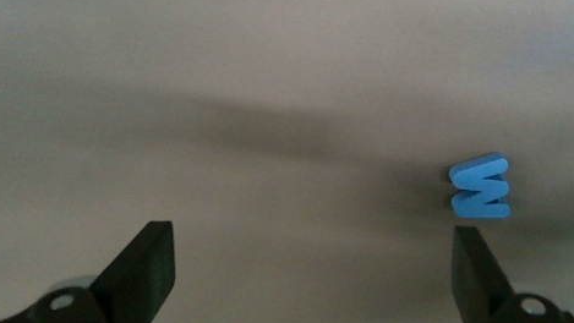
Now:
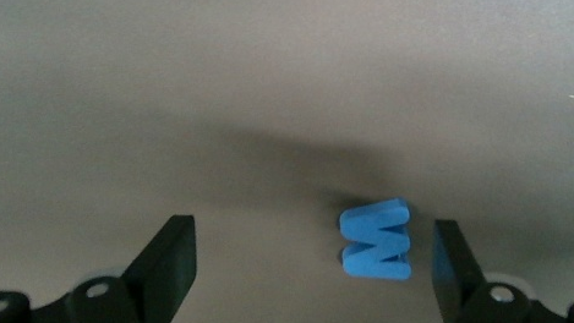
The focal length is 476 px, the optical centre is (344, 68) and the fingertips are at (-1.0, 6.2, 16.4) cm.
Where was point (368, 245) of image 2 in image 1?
[475, 191]
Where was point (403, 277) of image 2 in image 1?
[503, 215]
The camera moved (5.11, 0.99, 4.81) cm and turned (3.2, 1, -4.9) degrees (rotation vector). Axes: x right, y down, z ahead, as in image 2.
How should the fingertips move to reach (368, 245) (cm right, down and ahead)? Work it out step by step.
In image 1: (475, 191)
Lens distortion: small
With the camera's turn undone = (475, 191) rotated by (-3.2, -1, 4.9) degrees = (456, 230)
Shift in x = 456 − 368 = 88 px
Pixels from centre = 456 − 344 = 112 px
Depth = (focal length × move right − pixels from centre × move ahead) ÷ shift = (476 × 5.11 − 112 × 4.81) ÷ 88 = (2432.36 − 538.72) ÷ 88 = 1893.64 ÷ 88 = 21.5 cm
Right of the camera = (x − centre x) × depth ÷ focal length = (368 − 344) × 21.5 ÷ 476 = 1.1 cm
Down from the camera = (y − centre y) × depth ÷ focal length = (245 − 68) × 21.5 ÷ 476 = 8.0 cm
From the fingertips = (right, down, depth) − fingertips = (1.1, 8.0, 21.5) − (-1.0, 6.2, 16.4) = (2.1, 1.8, 5.1) cm
Is that point where the fingertips would close? no
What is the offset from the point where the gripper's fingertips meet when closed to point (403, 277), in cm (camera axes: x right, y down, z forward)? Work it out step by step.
In image 1: (503, 215)
Lens distortion: small
With the camera's turn undone = (503, 215) rotated by (-3.2, -1, 4.9) degrees = (482, 257)
Shift in x = 482 − 403 = 79 px
Pixels from centre = 482 − 344 = 138 px
Depth = (focal length × move right − pixels from centre × move ahead) ÷ shift = (476 × 5.11 − 138 × 4.81) ÷ 79 = (2432.36 − 663.78) ÷ 79 = 1768.58 ÷ 79 = 22.4 cm
Right of the camera = (x − centre x) × depth ÷ focal length = (403 − 344) × 22.4 ÷ 476 = 2.8 cm
Down from the camera = (y − centre y) × depth ÷ focal length = (277 − 68) × 22.4 ÷ 476 = 9.8 cm
From the fingertips = (right, down, depth) − fingertips = (2.8, 9.8, 22.4) − (-1.0, 6.2, 16.4) = (3.8, 3.6, 6.0) cm
Is that point where the fingertips would close? no
